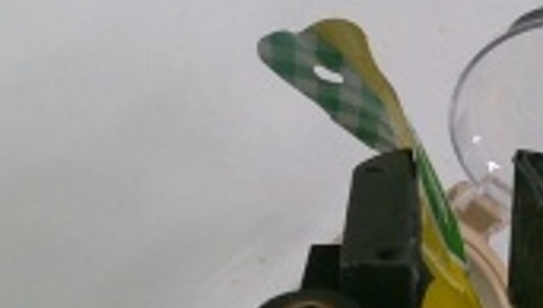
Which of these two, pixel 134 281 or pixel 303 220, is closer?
pixel 134 281

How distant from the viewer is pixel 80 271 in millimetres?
291

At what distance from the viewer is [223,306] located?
0.980ft

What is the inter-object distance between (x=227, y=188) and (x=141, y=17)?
9.8 cm

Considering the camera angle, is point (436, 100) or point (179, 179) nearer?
point (179, 179)

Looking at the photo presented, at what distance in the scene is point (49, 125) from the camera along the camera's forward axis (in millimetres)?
318

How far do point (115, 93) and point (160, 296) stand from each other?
0.098 metres

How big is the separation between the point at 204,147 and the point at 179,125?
0.016m

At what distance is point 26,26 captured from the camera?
33.8cm

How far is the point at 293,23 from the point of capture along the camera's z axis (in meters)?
0.384

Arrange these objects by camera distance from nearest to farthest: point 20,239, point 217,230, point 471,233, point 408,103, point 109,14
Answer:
point 471,233 < point 20,239 < point 217,230 < point 109,14 < point 408,103

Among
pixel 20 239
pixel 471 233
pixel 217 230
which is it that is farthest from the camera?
pixel 217 230

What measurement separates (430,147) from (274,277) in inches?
4.70

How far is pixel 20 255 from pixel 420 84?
22.3cm

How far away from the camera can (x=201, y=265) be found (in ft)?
1.000

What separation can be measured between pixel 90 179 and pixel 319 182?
0.103 meters

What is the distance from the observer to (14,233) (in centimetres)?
29.2

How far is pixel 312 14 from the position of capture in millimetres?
390

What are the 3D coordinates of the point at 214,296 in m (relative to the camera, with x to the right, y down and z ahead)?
(-0.023, 0.061, 0.300)

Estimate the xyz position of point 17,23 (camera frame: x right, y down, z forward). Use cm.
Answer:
(-11.1, -5.7, 33.8)

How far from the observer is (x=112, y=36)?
13.71 inches

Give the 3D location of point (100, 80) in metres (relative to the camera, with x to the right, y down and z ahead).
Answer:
(-0.075, -0.032, 0.335)
